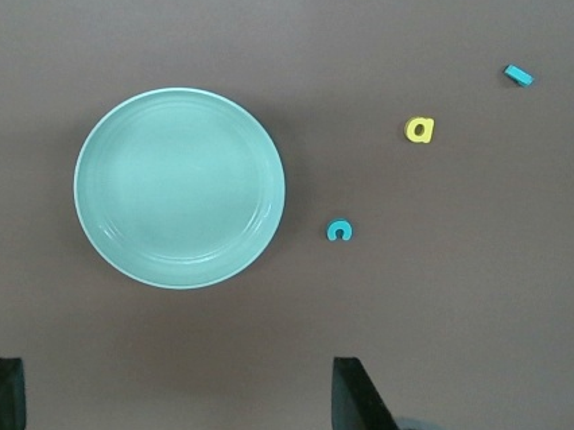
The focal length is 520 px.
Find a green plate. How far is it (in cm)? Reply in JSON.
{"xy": [179, 171], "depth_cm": 50.6}
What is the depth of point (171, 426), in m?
0.584
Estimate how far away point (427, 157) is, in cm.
51.4
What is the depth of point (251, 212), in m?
0.516
